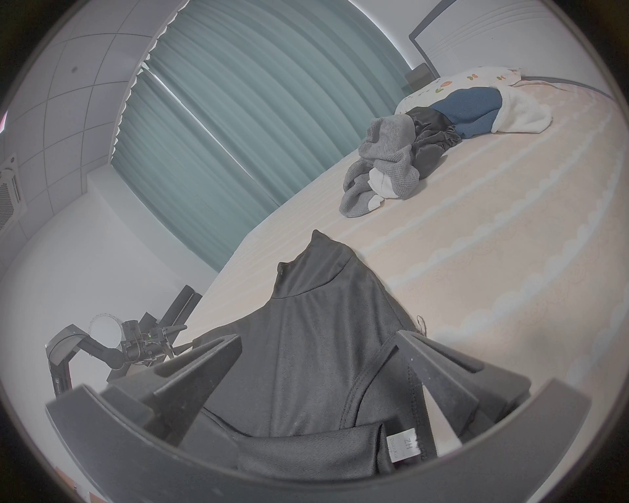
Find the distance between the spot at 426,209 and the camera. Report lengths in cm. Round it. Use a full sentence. The distance from the camera to the spot at 426,209 is 21 cm.
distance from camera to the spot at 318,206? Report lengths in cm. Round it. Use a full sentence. In camera coordinates, the spot at 318,206 has a depth of 57 cm.
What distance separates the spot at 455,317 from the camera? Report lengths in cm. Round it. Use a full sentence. Along the camera's viewing axis, the spot at 455,317 is 11 cm out.
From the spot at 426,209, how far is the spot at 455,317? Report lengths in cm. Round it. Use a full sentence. A straight line from the spot at 426,209 to the spot at 455,317 would be 16 cm long.
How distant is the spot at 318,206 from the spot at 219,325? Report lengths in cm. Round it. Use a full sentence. The spot at 219,325 and the spot at 318,206 sit about 49 cm from each other.
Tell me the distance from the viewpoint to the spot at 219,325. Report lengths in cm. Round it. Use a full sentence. Along the camera's viewing axis, the spot at 219,325 is 43 cm out.
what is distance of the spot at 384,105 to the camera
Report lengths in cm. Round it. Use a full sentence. The z-distance from the camera to the spot at 384,105 is 106 cm.
